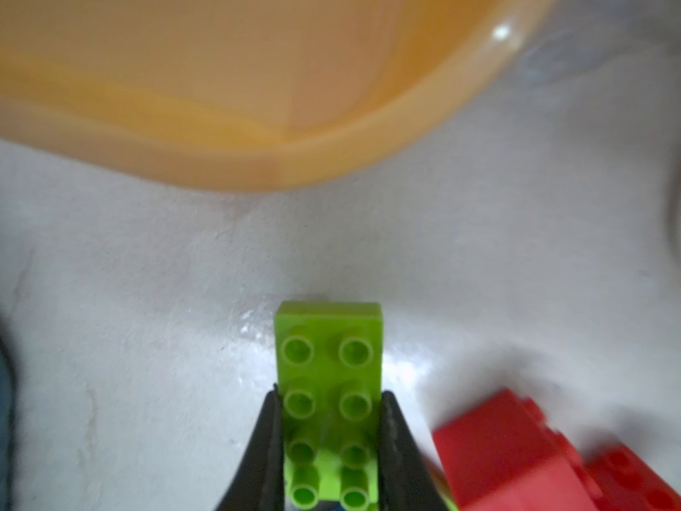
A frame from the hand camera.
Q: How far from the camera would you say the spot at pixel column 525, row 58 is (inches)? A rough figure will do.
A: 4 in, roughly.
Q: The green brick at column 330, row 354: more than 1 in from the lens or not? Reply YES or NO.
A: YES
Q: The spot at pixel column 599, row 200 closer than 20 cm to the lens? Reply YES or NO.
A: YES
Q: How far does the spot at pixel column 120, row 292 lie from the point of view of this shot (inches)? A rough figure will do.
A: Somewhere near 5 in.
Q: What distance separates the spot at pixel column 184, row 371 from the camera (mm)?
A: The depth is 125 mm.
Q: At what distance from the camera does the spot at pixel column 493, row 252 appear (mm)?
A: 114 mm or so.
